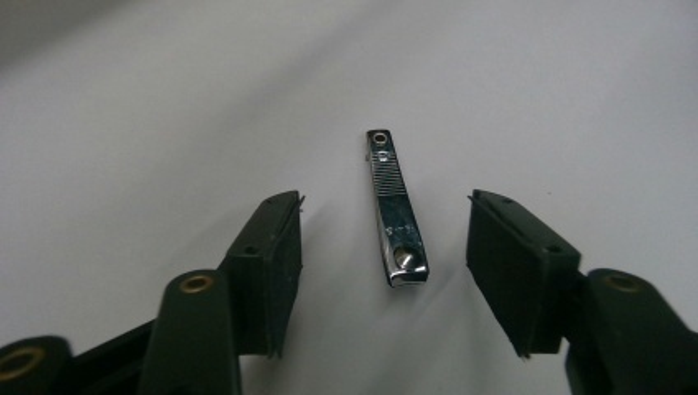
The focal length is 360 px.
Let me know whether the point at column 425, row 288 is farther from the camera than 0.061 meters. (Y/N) Y
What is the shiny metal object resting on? The shiny metal object is resting on a plain whitish surface.
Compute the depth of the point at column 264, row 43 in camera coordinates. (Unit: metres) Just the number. 0.149
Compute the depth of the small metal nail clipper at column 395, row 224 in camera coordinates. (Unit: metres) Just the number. 0.108
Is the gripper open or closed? It is open.
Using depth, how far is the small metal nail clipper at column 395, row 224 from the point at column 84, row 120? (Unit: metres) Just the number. 0.116
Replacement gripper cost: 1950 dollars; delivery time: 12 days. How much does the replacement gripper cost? The replacement gripper costs 1950 dollars.
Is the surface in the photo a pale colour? Yes, it is.
